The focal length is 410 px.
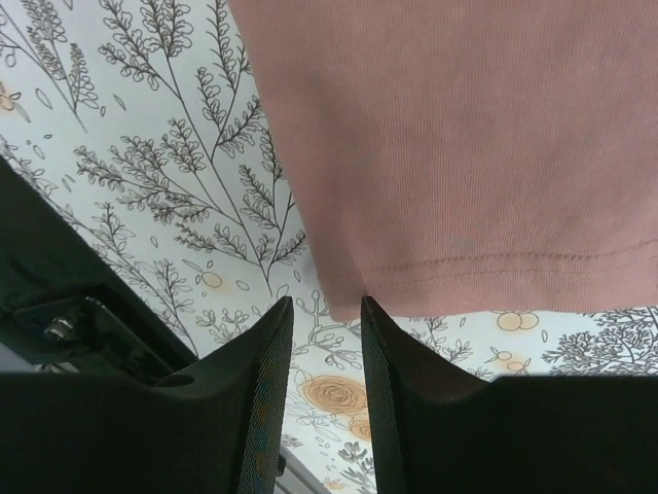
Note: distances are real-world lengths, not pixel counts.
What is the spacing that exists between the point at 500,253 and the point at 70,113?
150 mm

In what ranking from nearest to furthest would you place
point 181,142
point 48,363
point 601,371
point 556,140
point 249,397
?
point 249,397 < point 556,140 < point 181,142 < point 601,371 < point 48,363

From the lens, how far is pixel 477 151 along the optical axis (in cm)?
11.4

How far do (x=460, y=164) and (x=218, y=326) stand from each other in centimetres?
13.5

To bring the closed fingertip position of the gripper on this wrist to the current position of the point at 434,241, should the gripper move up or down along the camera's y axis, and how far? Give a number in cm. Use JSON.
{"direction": "up", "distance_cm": 2.3}

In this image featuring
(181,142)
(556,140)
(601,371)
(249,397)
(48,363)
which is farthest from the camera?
(48,363)

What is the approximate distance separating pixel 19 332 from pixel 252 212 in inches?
7.37

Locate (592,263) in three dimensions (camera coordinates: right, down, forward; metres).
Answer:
(0.087, 0.004, 0.132)

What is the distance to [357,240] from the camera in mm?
142

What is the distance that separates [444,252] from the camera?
139mm

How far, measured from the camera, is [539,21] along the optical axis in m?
0.092

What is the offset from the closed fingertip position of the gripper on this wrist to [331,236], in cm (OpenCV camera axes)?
(0.2, -2.5, -0.6)

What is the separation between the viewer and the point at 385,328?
10.8 cm

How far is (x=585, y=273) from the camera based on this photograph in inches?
5.28

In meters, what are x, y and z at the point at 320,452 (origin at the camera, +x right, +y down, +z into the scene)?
(-0.006, 0.136, 0.272)

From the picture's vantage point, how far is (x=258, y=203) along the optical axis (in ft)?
0.463

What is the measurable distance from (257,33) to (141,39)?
0.034 metres

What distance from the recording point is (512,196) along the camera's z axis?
0.122m

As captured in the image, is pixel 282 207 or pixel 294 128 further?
pixel 282 207

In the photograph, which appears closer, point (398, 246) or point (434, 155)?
point (434, 155)

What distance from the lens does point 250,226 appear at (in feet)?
0.489

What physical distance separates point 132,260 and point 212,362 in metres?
0.109

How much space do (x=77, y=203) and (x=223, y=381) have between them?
0.124 metres

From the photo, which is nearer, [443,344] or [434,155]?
[434,155]

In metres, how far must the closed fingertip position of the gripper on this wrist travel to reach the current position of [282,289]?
0.027

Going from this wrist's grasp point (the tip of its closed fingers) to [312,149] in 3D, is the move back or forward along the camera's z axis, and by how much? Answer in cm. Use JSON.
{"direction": "back", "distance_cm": 2.6}

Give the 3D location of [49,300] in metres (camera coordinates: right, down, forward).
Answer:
(-0.144, 0.025, 0.205)
